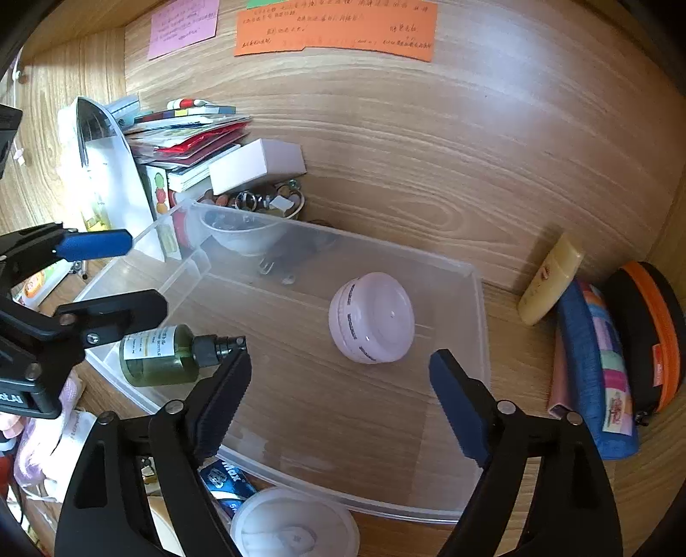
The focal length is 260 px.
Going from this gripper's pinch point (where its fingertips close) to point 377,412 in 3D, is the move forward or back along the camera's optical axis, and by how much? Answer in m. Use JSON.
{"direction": "forward", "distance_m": 0.038}

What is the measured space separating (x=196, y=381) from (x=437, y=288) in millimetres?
184

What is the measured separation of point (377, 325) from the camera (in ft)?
0.537

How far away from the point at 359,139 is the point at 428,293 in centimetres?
16.0

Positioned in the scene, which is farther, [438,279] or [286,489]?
[438,279]

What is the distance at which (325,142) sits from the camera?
0.244 m

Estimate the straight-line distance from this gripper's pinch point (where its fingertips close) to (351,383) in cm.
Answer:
6.4

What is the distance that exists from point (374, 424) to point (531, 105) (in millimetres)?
289

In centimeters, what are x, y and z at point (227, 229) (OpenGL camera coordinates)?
(-10.1, 5.1, -22.1)

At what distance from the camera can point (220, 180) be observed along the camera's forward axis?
22.5cm

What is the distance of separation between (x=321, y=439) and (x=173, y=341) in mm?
115

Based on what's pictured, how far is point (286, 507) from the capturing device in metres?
0.095

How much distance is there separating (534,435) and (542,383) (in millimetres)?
186

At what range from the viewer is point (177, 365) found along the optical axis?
139 mm

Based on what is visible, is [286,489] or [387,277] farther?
[387,277]

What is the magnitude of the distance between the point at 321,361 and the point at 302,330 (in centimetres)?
3.2

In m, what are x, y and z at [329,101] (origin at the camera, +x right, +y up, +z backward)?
(-0.010, 0.179, -0.213)

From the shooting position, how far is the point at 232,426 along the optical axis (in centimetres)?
15.2

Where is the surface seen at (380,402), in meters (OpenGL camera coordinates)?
(0.029, -0.082, -0.173)

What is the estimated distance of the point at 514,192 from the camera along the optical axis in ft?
0.669

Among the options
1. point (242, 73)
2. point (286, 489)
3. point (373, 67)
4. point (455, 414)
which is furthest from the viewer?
point (242, 73)

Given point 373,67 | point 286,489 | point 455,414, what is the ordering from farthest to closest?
point 373,67
point 286,489
point 455,414

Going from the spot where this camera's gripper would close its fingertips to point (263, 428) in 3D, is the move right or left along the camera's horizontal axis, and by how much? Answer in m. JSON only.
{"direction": "left", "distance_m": 0.052}

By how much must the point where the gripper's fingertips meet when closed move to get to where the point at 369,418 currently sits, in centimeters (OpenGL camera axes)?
(2.0, -5.4, -3.5)

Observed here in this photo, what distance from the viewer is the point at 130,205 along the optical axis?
8.57 inches

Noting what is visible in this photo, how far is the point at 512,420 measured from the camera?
6.2 cm

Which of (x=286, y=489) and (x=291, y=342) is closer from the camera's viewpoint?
(x=286, y=489)
